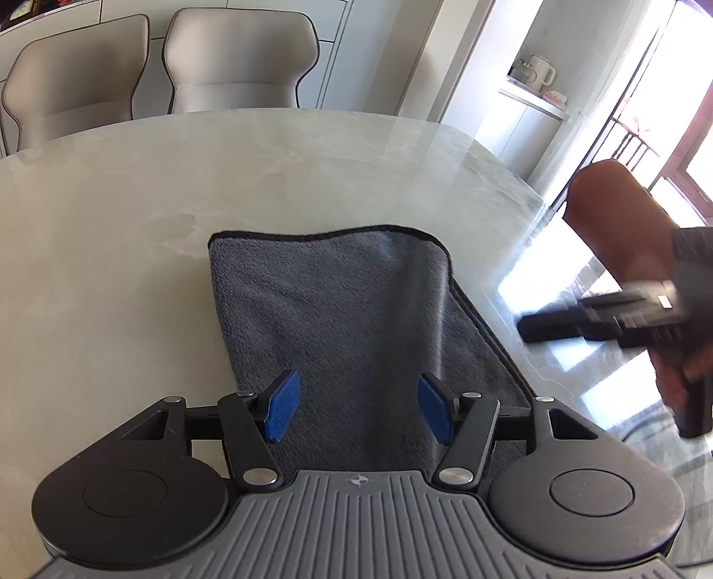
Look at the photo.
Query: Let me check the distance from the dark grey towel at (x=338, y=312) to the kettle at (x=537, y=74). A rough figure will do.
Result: 85 inches
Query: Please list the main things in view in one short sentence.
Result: The photo shows a dark grey cloth on a pale table, a black gripper with blue fingertips, chairs, cabinets, a kettle on a counter, and part of another black device held by a hand.
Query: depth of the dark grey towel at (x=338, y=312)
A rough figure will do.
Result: 8 inches
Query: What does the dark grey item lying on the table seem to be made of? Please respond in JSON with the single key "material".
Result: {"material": "fabric"}
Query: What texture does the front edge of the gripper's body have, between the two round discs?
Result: Parallel raised ridges
